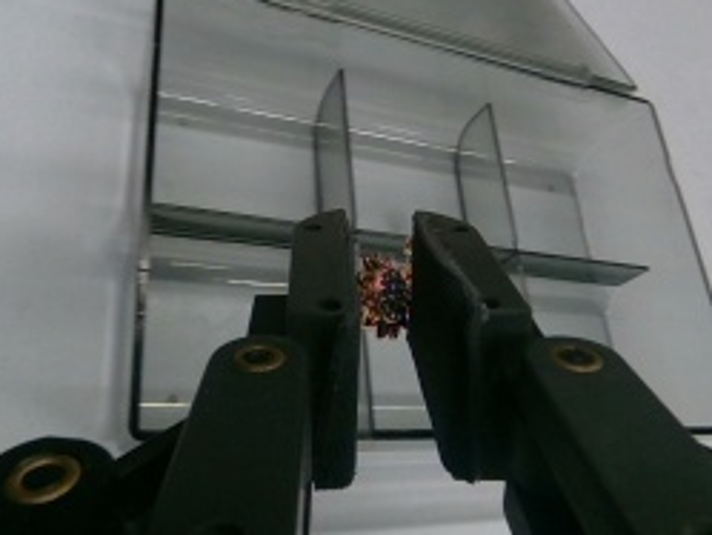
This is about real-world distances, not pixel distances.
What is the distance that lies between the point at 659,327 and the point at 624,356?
19mm

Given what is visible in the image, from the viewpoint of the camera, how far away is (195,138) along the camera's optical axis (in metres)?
0.200

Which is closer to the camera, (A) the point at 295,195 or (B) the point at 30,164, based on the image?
(B) the point at 30,164

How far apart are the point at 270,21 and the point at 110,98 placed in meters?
0.057

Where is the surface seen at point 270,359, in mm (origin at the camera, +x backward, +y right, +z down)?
(-76, -11, 11)

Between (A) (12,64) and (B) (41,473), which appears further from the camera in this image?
(A) (12,64)

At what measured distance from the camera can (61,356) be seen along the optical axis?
161 mm

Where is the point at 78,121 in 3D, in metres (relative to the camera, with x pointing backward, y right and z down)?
(-0.188, -0.086, -0.045)

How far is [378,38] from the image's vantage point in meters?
0.196

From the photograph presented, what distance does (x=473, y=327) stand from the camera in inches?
3.29

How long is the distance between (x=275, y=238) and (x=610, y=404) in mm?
130

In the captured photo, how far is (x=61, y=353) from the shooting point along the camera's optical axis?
0.529 ft

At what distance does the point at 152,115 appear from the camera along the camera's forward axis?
0.149 metres

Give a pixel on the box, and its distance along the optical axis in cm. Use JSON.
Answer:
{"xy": [233, 175], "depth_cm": 20.1}

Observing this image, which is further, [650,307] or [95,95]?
[650,307]

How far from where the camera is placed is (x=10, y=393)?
0.501 ft

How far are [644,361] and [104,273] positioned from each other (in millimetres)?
187

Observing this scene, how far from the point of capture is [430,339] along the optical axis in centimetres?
9.9
